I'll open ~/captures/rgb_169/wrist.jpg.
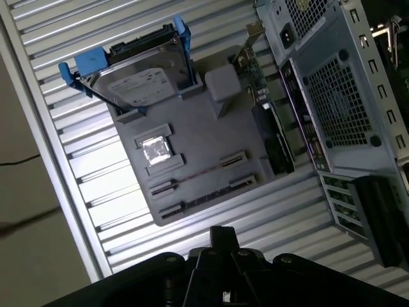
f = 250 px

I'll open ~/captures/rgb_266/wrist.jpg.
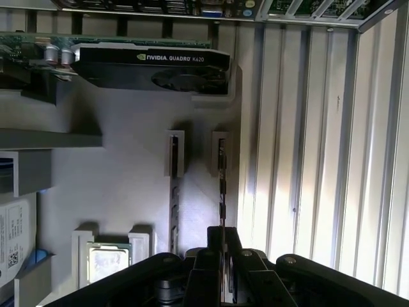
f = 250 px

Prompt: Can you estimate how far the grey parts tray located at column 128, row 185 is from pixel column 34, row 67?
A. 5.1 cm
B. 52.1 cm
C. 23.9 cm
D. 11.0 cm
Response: D

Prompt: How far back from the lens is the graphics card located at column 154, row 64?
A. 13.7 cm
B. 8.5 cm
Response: A

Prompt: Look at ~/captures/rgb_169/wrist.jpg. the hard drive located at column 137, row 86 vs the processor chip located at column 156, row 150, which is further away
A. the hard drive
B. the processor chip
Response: B

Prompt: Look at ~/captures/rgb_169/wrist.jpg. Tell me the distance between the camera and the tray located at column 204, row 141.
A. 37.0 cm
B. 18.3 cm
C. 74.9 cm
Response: A

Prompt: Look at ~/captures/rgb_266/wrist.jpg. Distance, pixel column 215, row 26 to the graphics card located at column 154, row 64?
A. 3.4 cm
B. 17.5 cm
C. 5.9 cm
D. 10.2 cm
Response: D

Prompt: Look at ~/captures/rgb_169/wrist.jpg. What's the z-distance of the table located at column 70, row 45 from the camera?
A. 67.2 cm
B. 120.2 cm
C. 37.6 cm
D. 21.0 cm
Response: C

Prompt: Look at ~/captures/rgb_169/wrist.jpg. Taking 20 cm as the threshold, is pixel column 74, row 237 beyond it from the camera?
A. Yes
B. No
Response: A

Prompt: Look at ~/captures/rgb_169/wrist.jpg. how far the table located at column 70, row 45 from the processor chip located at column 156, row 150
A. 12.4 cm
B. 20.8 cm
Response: B

